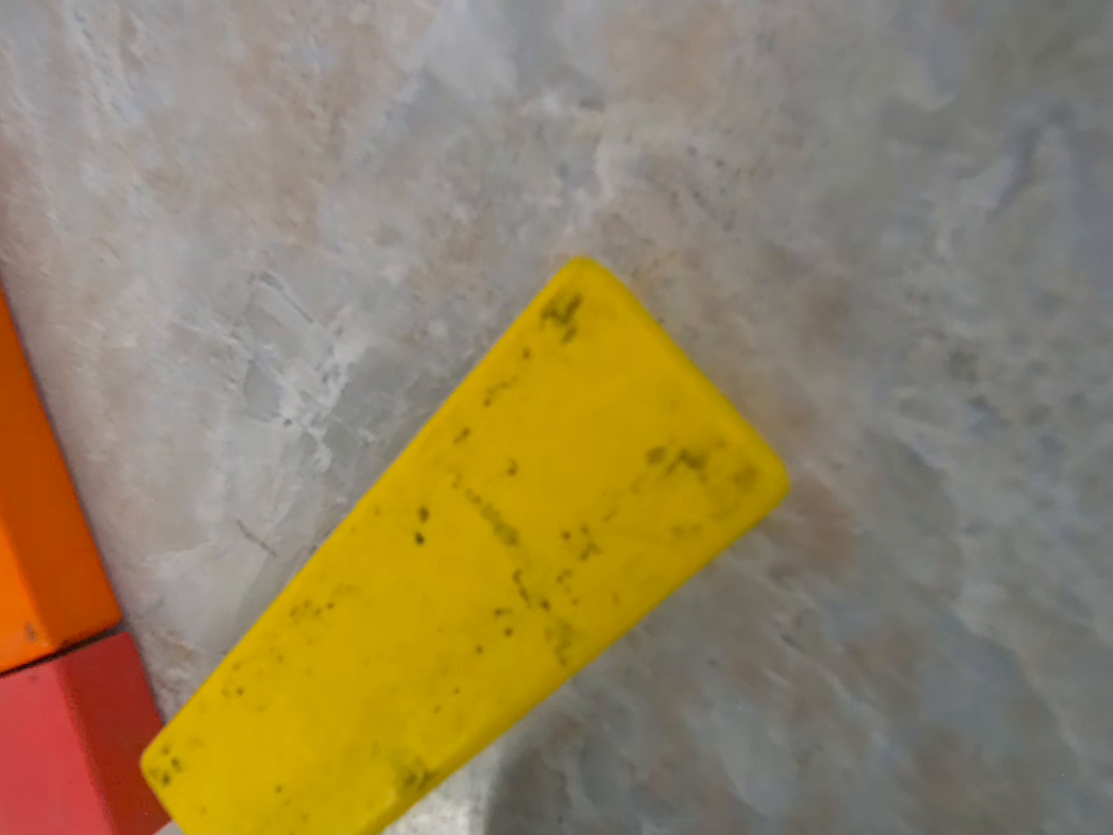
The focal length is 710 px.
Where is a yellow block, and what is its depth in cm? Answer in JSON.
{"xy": [462, 590], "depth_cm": 8.0}
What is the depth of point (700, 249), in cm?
7.9
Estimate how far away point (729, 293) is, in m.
0.079
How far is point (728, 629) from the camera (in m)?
0.085
